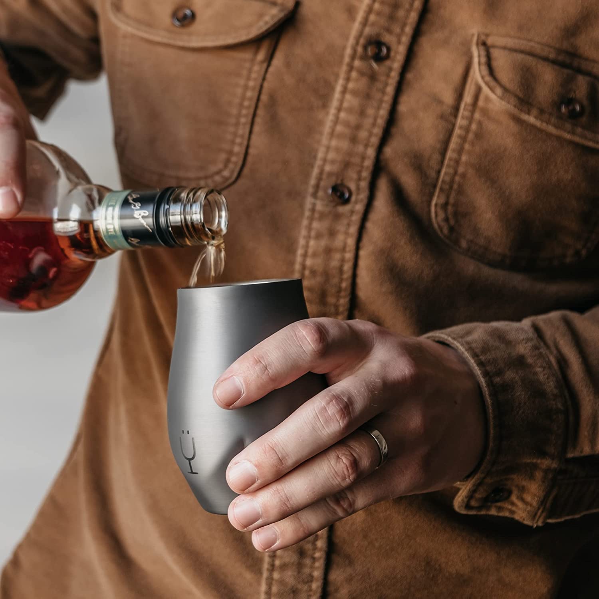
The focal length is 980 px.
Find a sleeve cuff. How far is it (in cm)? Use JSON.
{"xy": [512, 421], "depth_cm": 55.5}
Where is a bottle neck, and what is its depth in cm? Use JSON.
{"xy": [162, 217], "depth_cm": 49.7}
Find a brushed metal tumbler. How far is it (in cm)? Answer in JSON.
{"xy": [207, 360], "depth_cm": 47.5}
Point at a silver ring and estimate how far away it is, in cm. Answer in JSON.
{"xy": [378, 442], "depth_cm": 48.7}
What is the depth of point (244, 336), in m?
0.470
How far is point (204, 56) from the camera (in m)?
0.652
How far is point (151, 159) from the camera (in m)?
0.671
